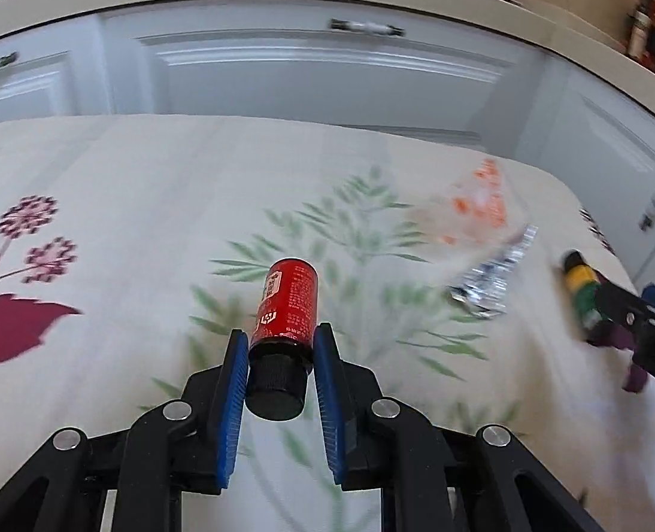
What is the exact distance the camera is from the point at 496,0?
0.46 metres

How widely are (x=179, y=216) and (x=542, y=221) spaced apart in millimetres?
299

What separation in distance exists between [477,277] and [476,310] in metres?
0.02

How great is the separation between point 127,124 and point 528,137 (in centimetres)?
76.5

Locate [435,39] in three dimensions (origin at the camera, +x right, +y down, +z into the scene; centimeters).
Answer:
(19.4, -37.2, 51.3)

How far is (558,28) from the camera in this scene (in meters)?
0.49

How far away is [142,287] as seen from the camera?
0.604 ft

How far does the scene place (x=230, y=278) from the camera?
0.20 m

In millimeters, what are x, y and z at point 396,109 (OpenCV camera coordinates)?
(128, -272, 600)

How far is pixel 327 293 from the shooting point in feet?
0.66

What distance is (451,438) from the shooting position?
7.3cm

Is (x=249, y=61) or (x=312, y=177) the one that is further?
(x=249, y=61)

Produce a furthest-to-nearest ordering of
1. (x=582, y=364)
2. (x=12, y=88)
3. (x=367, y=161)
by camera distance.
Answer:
(x=12, y=88), (x=367, y=161), (x=582, y=364)

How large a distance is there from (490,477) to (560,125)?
2.525ft

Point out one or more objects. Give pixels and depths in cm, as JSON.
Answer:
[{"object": "floral-clothed bench", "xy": [130, 206], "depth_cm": 23.0}, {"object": "small red bottle", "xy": [285, 311], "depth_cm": 12.5}]

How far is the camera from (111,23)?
1.189ft

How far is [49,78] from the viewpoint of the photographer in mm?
374

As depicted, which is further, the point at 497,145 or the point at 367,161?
the point at 497,145
